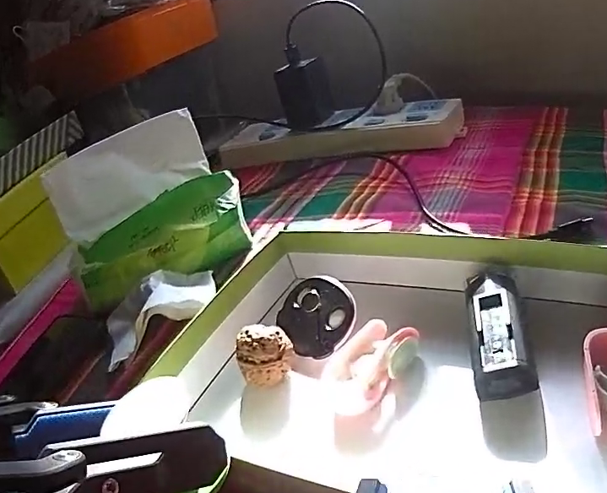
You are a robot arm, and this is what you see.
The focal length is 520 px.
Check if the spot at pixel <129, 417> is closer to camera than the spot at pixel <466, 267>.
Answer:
yes
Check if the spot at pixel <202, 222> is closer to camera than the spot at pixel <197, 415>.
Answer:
no
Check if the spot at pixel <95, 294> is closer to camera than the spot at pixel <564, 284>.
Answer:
no
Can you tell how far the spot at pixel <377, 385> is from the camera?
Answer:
Depth: 21.8 cm.
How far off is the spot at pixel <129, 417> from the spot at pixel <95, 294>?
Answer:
I'd say 23.1 cm.
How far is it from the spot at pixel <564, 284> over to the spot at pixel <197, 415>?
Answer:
About 19.2 cm apart.
